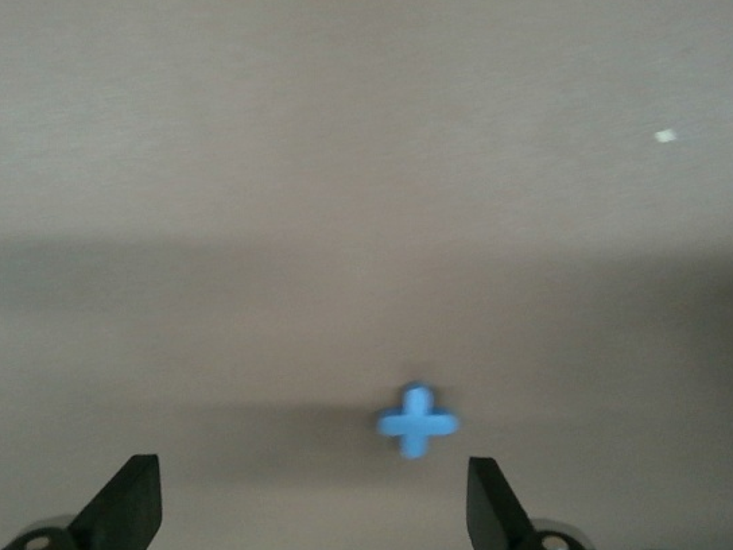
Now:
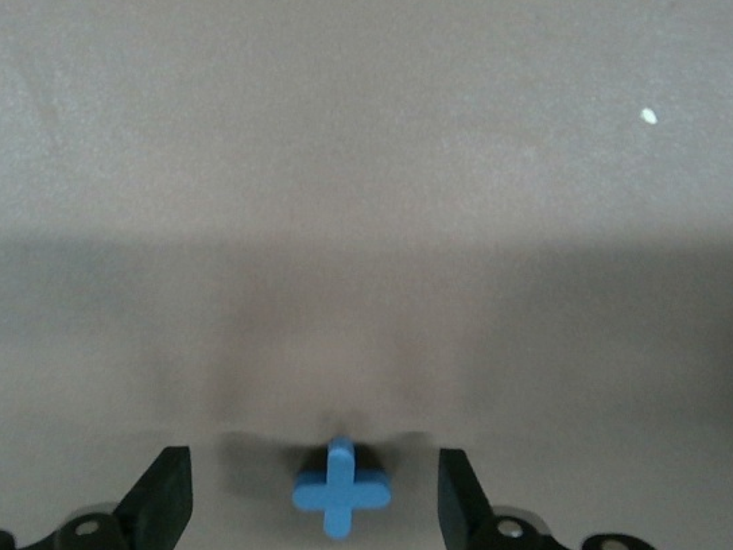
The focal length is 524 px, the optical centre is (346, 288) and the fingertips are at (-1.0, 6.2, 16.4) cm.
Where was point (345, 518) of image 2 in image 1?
[421, 442]
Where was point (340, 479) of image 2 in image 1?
[417, 411]
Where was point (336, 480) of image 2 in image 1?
[413, 412]
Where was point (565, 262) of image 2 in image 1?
[593, 249]
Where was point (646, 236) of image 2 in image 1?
[660, 230]
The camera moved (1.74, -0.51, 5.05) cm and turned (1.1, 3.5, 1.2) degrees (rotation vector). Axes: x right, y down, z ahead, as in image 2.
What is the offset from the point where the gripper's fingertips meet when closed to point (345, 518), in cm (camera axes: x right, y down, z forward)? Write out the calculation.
Match in image 1: (421, 442)
Lens distortion: small
Corrected for the turn = (421, 442) rotated by (-1.1, -3.5, -1.2) degrees = (392, 451)
Disparity in y = 451 - 518 = -67 px
Pixels from centre = 451 - 288 = 163 px
Depth = (focal length * move down - pixels from centre * move ahead) / disparity = (524 * (-0.51) - 163 * 5.05) / (-67) = (-267.24 - 823.15) / (-67) = -1090.39 / (-67) = 16.3 cm
Right of the camera = (x - centre x) * depth / focal length = (345 - 346) * 16.3 / 524 = 0.0 cm
Down from the camera = (y - centre y) * depth / focal length = (518 - 288) * 16.3 / 524 = 7.2 cm
From the fingertips = (right, down, depth) - fingertips = (0.0, 7.2, 16.3) - (-1.0, 6.2, 16.4) = (1.0, 1.0, -0.1) cm
Between the fingers? yes
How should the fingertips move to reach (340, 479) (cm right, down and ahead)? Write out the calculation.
Match in image 1: (417, 411)
Lens distortion: small
Corrected for the turn = (417, 411) rotated by (-1.1, -3.5, -1.2) degrees = (388, 420)
Disparity in y = 420 - 479 = -59 px
Pixels from centre = 420 - 288 = 132 px
Depth = (focal length * move down - pixels from centre * move ahead) / disparity = (524 * (-0.51) - 132 * 5.05) / (-59) = (-267.24 - 666.6) / (-59) = -933.84 / (-59) = 15.8 cm
Right of the camera = (x - centre x) * depth / focal length = (340 - 346) * 15.8 / 524 = -0.2 cm
Down from the camera = (y - centre y) * depth / focal length = (479 - 288) * 15.8 / 524 = 5.8 cm
From the fingertips = (right, down, depth) - fingertips = (-0.2, 5.8, 15.8) - (-1.0, 6.2, 16.4) = (0.8, -0.4, -0.6) cm
Between the fingers? yes
